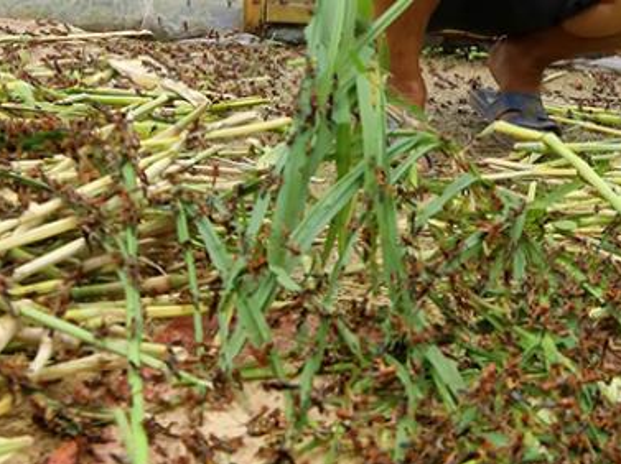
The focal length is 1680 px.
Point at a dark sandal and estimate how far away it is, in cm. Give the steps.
Position in the image: (513, 109)
Edge pixels: (470, 96), (557, 124)
Span in the image = √((557 - 470)² + (124 - 96)²) = 91 px
Physical span ≈ 14.0 cm
Depth = focal length × physical span / span in the image = 1680 × 14.0 / 91 = 258.5 cm
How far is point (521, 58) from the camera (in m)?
2.633
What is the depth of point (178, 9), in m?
3.144
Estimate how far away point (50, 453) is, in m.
1.578
